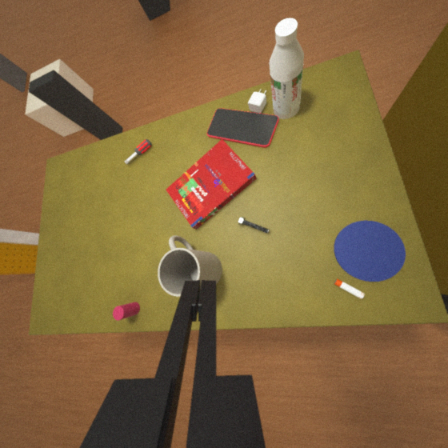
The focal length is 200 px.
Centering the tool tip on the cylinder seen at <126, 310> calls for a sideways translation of 17.6 cm to the left.
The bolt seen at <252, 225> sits 28.1 cm from the gripper's fingertips.
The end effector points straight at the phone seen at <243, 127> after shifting 7.3 cm to the right and 18.7 cm up.
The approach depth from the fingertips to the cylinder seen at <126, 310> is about 25.6 cm.
